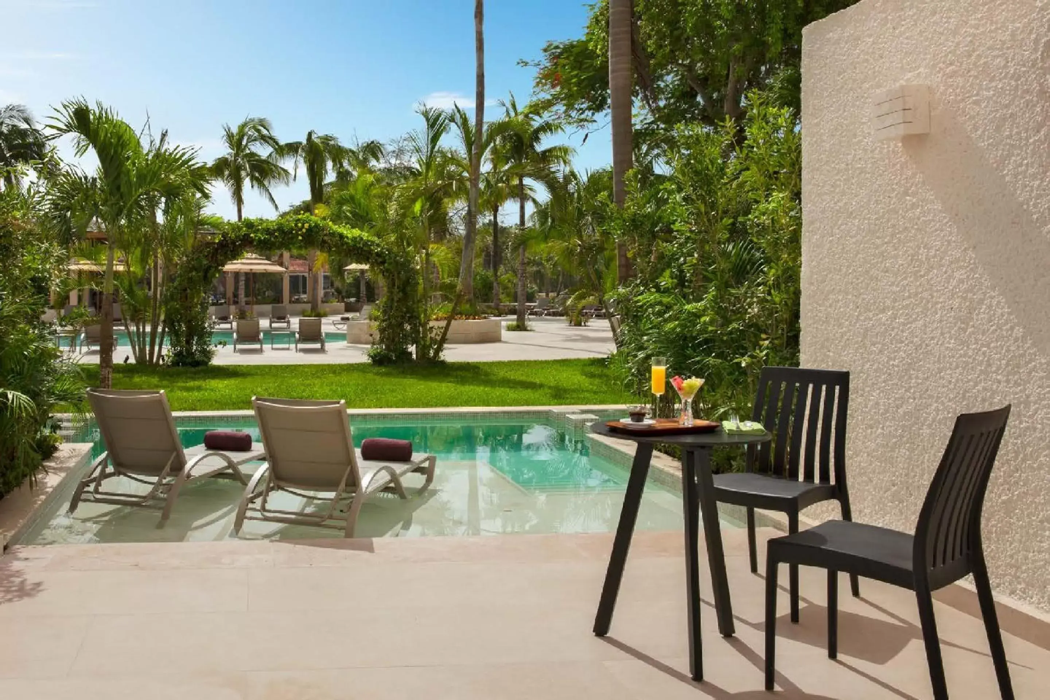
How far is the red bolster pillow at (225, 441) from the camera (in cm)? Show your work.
Edges: (203, 440), (252, 441)
Real size ≈ 35.6 cm
Size in pixels = √((252 − 203)² + (441 − 440)²) = 49 px
Focal length ≈ 950 px
Depth = focal length × real size ÷ size in pixels = 950 × 35.6 ÷ 49 = 690.2 cm
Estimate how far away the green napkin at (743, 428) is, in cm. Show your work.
Edges: (722, 427), (764, 428)
Real size ≈ 16.4 cm
Size in pixels = √((764 − 722)² + (428 − 427)²) = 42 px
Depth = focal length × real size ÷ size in pixels = 950 × 16.4 ÷ 42 = 371.0 cm
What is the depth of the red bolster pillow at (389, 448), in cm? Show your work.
Edges: (360, 448), (413, 451)
Real size ≈ 36.8 cm
Size in pixels = √((413 − 360)² + (451 − 448)²) = 53 px
Depth = focal length × real size ÷ size in pixels = 950 × 36.8 ÷ 53 = 659.6 cm
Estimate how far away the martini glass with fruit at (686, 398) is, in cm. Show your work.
Edges: (687, 378), (687, 426)
Real size ≈ 18.8 cm
Size in pixels = 426 − 378 = 48 px
Depth = focal length × real size ÷ size in pixels = 950 × 18.8 ÷ 48 = 372.1 cm
